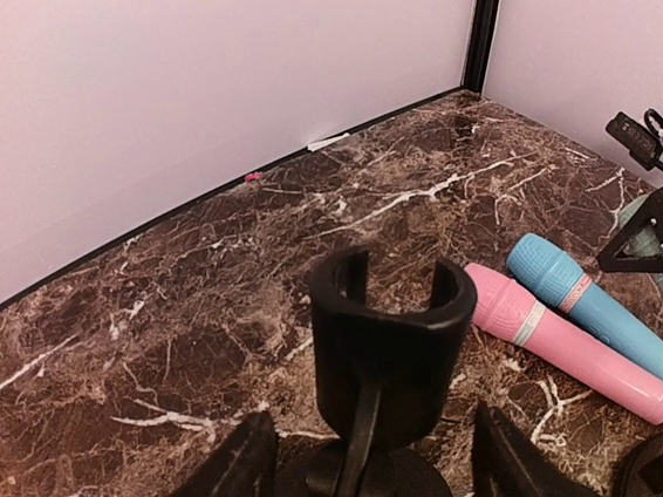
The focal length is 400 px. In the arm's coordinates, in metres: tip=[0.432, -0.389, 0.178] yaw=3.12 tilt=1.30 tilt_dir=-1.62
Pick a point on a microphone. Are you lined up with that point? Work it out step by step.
Microphone: at (508, 312)
Going straight down, the gripper lands at: (375, 430)
Offset right in the picture ≈ 0.106 m
Offset up in the picture ≈ 0.127 m
Picture right, in the arm's axes = (cos(yaw), sin(yaw)) = (cos(3.12), sin(3.12)) = (-1.000, 0.022)
Picture up, in the arm's axes = (-sin(yaw), cos(yaw)) = (-0.022, -1.000)
Move = offset right × picture right + offset up × picture up = 0.106 × (-1.000, 0.022) + 0.127 × (-0.022, -1.000) = (-0.109, -0.125) m
New position = tip + move = (0.432, -0.389) + (-0.109, -0.125) = (0.323, -0.514) m
Length of the move = √((-0.109)² + (-0.125)²) = 0.166 m
Lined up (within 0.02 m)? 0.166 ≥ 0.02, so no
